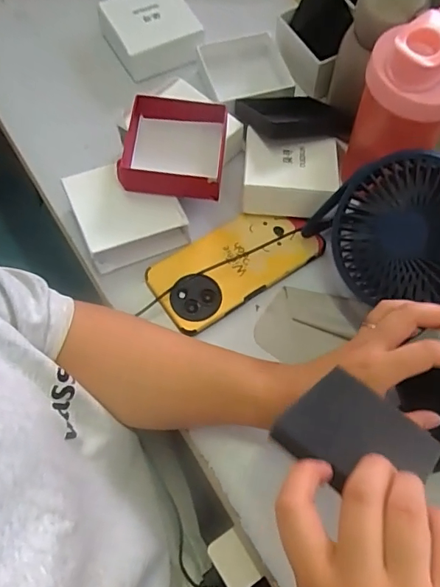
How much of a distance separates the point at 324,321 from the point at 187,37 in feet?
1.171

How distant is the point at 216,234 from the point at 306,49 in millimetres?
235

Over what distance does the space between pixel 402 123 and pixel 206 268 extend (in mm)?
211

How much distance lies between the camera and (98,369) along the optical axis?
36.4 centimetres

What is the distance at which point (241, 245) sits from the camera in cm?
47.0

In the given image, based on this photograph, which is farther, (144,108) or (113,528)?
(144,108)

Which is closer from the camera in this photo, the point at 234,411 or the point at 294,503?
the point at 294,503

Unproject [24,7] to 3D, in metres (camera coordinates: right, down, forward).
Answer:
(-0.237, -0.350, 0.635)

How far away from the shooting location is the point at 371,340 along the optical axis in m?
0.330

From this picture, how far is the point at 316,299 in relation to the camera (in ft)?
1.496

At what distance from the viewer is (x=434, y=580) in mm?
186

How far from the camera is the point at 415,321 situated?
32.1cm

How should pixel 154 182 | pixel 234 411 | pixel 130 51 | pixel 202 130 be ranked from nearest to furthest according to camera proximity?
pixel 234 411
pixel 154 182
pixel 202 130
pixel 130 51

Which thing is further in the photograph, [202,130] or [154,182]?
[202,130]

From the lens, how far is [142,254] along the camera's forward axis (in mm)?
470

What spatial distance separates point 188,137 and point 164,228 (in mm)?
112

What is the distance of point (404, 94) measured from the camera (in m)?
0.378

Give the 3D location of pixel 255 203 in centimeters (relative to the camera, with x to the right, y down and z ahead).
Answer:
(3.6, -8.6, 46.9)

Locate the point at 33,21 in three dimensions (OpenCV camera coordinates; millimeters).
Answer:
(-226, -331, 630)

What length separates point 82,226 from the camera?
444 millimetres

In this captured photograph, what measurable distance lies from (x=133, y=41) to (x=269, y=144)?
19.9 cm

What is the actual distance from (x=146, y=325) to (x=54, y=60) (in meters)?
0.394

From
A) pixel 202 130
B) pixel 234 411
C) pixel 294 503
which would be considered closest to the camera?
pixel 294 503
